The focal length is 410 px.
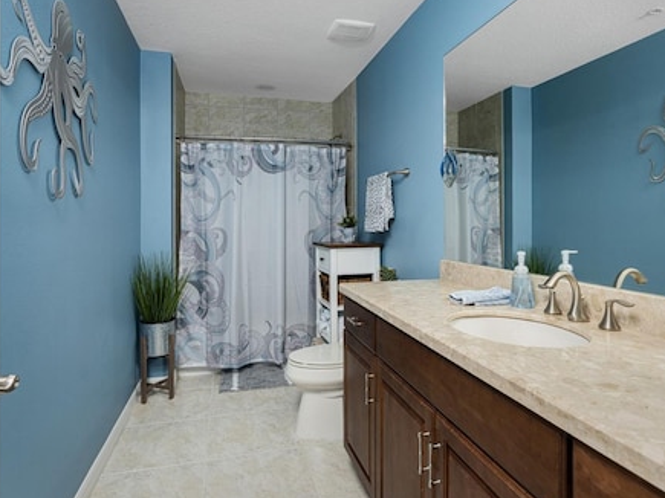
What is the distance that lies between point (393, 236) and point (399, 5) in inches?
53.8

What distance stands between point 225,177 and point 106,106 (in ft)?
4.11

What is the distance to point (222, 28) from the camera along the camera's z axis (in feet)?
8.23

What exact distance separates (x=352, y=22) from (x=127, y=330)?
90.1 inches

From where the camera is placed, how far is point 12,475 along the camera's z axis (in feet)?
3.88

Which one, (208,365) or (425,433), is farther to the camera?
(208,365)

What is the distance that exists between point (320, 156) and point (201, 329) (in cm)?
167

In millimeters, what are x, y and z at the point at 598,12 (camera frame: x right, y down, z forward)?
(828, -736, 1222)

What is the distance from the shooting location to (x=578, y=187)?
4.28ft

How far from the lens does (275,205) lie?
3383 mm

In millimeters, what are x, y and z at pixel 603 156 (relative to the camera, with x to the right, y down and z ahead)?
(822, -282, 1211)

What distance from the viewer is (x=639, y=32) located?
1062 millimetres

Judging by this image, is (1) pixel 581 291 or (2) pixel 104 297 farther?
(2) pixel 104 297

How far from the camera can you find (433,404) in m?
1.10

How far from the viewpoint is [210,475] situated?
6.40 ft

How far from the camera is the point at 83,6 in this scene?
5.66 ft

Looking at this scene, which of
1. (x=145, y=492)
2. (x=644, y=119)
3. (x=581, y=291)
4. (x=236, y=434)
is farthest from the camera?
(x=236, y=434)

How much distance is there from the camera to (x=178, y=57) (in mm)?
2953

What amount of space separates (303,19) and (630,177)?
78.1 inches

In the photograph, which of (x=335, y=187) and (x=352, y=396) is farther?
(x=335, y=187)

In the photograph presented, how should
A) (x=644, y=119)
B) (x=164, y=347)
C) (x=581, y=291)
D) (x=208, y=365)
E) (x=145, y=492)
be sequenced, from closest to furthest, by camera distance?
(x=644, y=119) < (x=581, y=291) < (x=145, y=492) < (x=164, y=347) < (x=208, y=365)

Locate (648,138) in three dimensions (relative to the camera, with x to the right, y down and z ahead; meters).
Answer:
(0.83, -0.29, 1.04)

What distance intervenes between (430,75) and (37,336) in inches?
79.2
